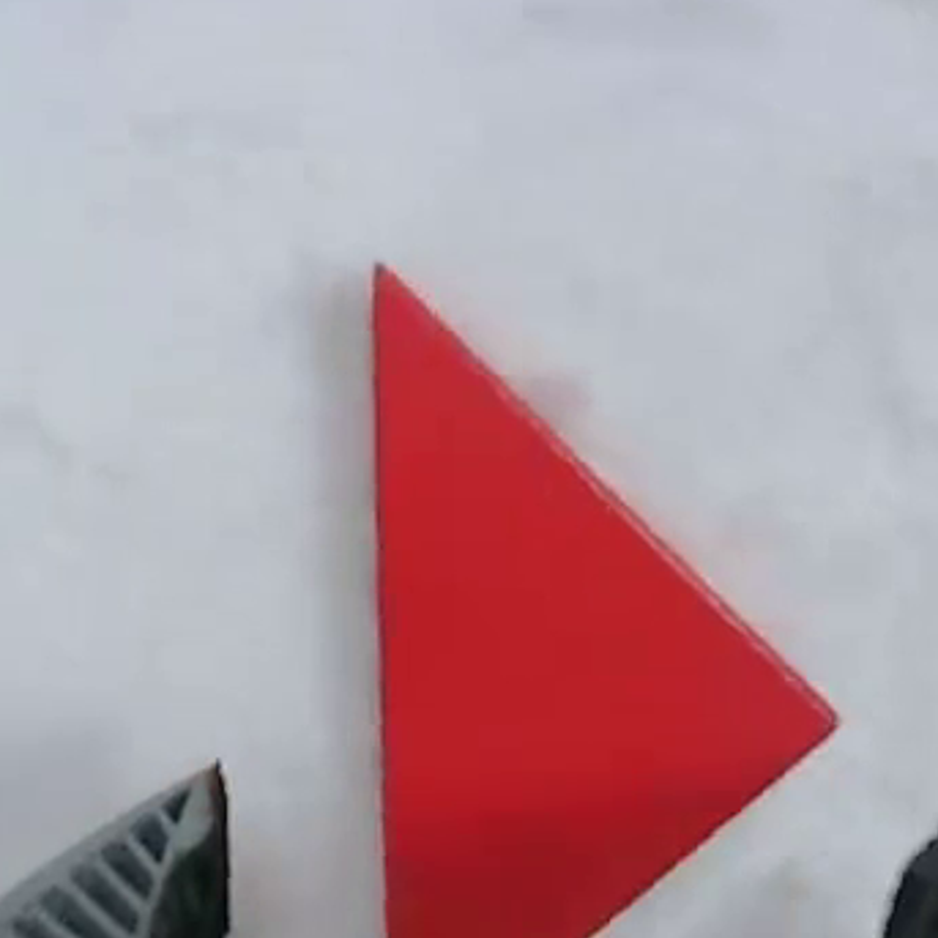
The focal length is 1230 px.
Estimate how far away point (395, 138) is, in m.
0.130
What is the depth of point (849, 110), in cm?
12.4
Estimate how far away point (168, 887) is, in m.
0.104
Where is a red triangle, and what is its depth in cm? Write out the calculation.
Location: (526, 701)
Endpoints: (377, 679), (793, 669)
Size in pixels = sqrt((793 - 377)**2 + (679 - 669)**2) = 416 px
Physical size ~ 4.5 cm
Distance from the camera = focal length * physical size / size in pixels = 1230 * 4.5 / 416 = 13.3 cm
